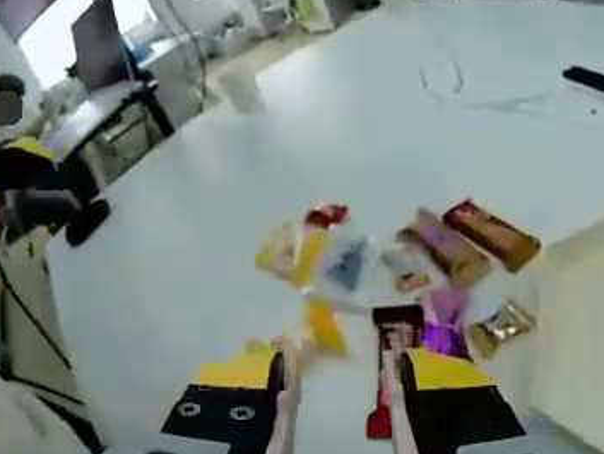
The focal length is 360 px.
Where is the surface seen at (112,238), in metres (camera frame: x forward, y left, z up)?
(0.492, 0.286, -0.025)

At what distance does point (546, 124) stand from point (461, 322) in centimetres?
27.4

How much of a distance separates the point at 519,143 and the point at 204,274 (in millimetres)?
364

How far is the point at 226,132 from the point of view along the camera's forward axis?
604 mm

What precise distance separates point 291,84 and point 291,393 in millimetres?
660

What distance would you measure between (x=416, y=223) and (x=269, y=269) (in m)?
0.140

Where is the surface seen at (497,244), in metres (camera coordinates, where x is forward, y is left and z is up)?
(0.253, -0.151, -0.017)

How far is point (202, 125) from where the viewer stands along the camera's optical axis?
26.48 inches

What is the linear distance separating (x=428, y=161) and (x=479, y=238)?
0.129 metres

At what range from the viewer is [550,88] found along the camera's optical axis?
0.380 metres

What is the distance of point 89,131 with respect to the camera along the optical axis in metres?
0.655

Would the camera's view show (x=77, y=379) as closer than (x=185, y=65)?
Yes

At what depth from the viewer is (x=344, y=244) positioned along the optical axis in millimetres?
315

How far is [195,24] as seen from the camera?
4093mm

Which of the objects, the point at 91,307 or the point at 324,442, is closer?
the point at 324,442

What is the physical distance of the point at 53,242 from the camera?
1.875 ft

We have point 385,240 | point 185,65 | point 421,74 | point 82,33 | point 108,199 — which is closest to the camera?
point 385,240

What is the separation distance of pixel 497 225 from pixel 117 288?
1.374 feet

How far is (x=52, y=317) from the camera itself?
169.2 centimetres

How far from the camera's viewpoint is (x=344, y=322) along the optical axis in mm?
272

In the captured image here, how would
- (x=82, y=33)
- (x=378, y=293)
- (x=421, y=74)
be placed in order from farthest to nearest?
1. (x=82, y=33)
2. (x=421, y=74)
3. (x=378, y=293)

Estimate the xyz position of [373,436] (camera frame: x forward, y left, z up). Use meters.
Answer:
(0.200, -0.041, -0.134)

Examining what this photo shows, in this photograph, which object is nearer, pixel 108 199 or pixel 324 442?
pixel 324 442
